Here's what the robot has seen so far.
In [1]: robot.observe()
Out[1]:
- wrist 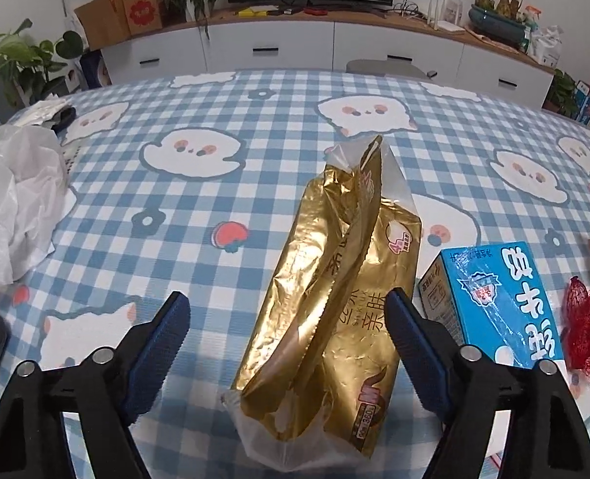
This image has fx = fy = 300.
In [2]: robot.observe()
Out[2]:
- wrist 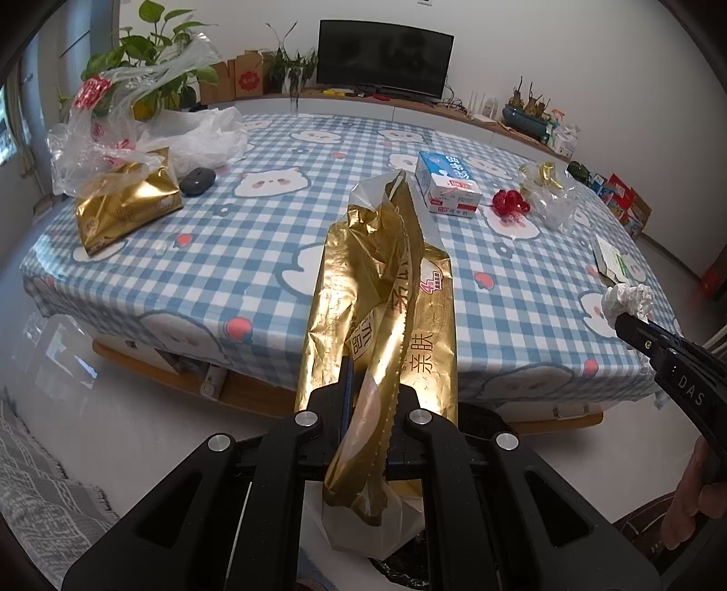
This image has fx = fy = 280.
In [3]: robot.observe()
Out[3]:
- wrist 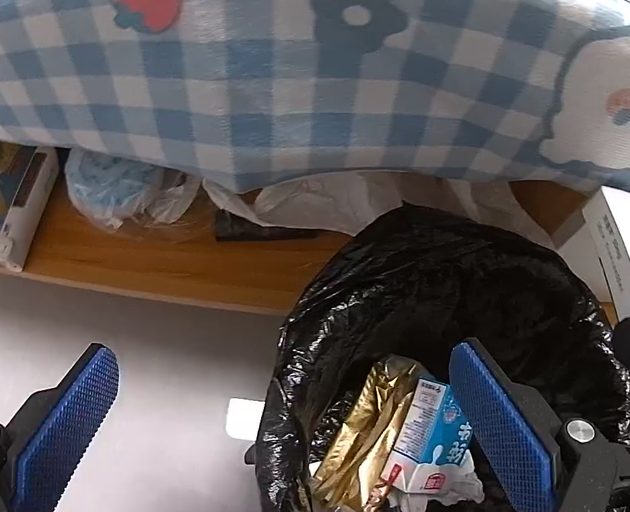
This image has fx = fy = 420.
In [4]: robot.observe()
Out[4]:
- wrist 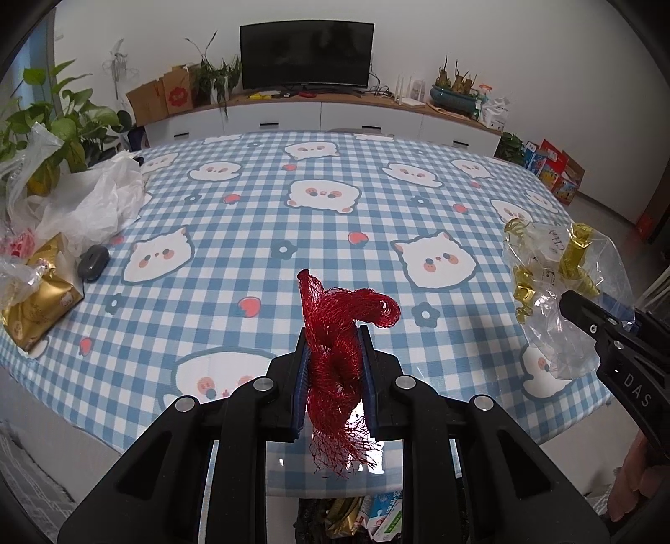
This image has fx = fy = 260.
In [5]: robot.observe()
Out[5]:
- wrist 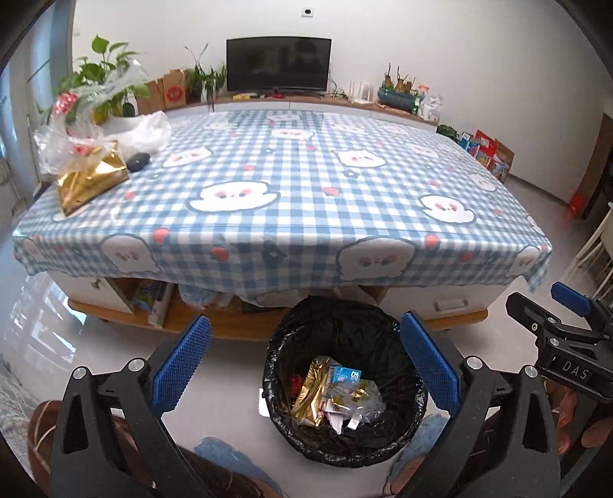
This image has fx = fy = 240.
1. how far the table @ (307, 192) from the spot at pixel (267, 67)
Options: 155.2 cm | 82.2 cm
155.2 cm
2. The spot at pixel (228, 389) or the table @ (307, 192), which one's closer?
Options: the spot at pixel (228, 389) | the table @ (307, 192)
the table @ (307, 192)
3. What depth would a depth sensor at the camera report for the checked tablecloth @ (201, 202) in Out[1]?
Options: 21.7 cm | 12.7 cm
21.7 cm
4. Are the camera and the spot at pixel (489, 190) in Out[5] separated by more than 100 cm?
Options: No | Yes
No
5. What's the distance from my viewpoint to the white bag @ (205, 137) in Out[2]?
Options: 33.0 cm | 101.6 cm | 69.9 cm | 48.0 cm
33.0 cm
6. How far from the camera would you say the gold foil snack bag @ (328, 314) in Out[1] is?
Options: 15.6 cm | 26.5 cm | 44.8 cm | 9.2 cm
9.2 cm
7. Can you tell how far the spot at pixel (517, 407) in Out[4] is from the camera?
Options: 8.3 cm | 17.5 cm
17.5 cm
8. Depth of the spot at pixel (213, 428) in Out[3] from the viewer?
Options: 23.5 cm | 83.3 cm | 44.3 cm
44.3 cm
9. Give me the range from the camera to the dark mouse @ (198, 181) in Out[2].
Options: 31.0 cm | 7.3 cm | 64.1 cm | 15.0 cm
31.0 cm
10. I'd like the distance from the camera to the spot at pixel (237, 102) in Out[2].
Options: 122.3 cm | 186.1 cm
122.3 cm
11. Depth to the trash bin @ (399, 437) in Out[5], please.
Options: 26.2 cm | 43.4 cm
26.2 cm
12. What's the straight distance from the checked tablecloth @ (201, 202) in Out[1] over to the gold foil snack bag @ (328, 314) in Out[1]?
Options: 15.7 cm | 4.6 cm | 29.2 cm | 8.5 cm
15.7 cm
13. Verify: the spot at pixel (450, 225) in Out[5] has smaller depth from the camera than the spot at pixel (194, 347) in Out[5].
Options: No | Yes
No
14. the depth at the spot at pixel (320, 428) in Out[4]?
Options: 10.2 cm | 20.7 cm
10.2 cm
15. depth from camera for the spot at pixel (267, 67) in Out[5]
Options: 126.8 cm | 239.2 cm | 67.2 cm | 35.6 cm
126.8 cm
